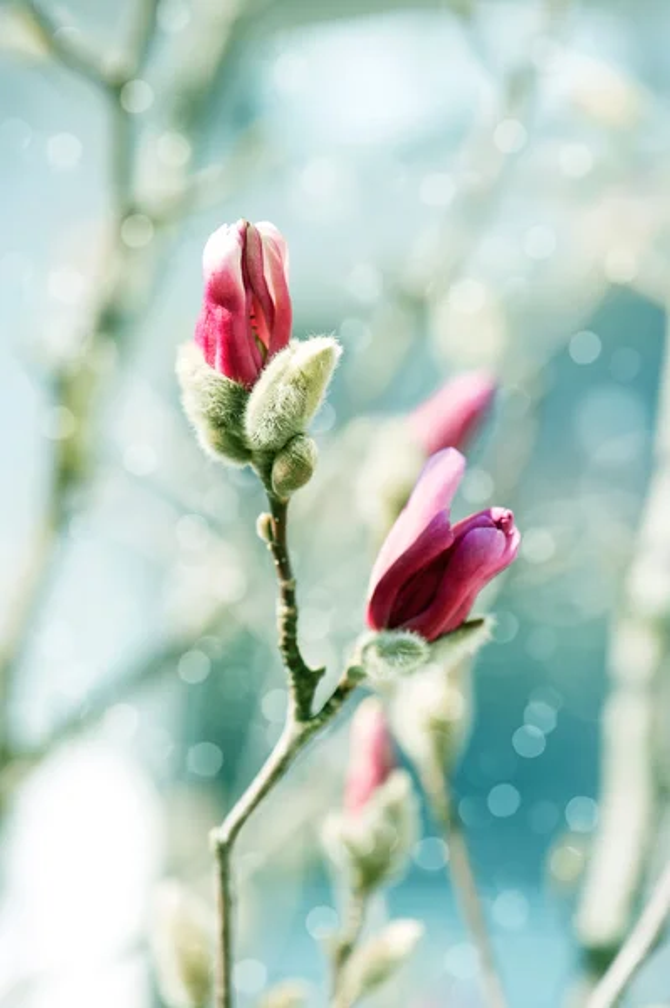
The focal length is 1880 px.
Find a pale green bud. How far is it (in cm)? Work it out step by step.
Location: (375, 834)
Edge pixels: (350, 881), (410, 778)
Span in pixels = sqrt((410 - 350)^2 + (881 - 778)^2) = 119 px
Physical span ≈ 2.6 cm
Distance from the camera = focal length * physical span / span in pixels = 1880 * 2.6 / 119 = 41.1 cm
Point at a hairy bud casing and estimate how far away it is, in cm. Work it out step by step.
Location: (214, 407)
Edge pixels: (185, 345), (240, 464)
Span in pixels = sqrt((240 - 185)^2 + (464 - 345)^2) = 131 px
Physical span ≈ 2.3 cm
Distance from the camera = focal length * physical span / span in pixels = 1880 * 2.3 / 131 = 33.0 cm
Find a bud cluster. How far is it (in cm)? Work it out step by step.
Location: (254, 362)
Edge pixels: (237, 224), (277, 496)
Span in pixels = sqrt((277 - 237)^2 + (496 - 224)^2) = 275 px
Physical span ≈ 4.8 cm
Distance from the camera = focal length * physical span / span in pixels = 1880 * 4.8 / 275 = 32.8 cm
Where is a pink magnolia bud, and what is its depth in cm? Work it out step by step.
Location: (437, 556)
Edge pixels: (403, 629), (464, 459)
Span in pixels = sqrt((464 - 403)^2 + (629 - 459)^2) = 181 px
Physical span ≈ 3.2 cm
Distance from the camera = focal length * physical span / span in pixels = 1880 * 3.2 / 181 = 33.2 cm
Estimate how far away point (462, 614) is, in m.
0.345
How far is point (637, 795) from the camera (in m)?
0.549
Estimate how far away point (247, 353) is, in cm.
33.0
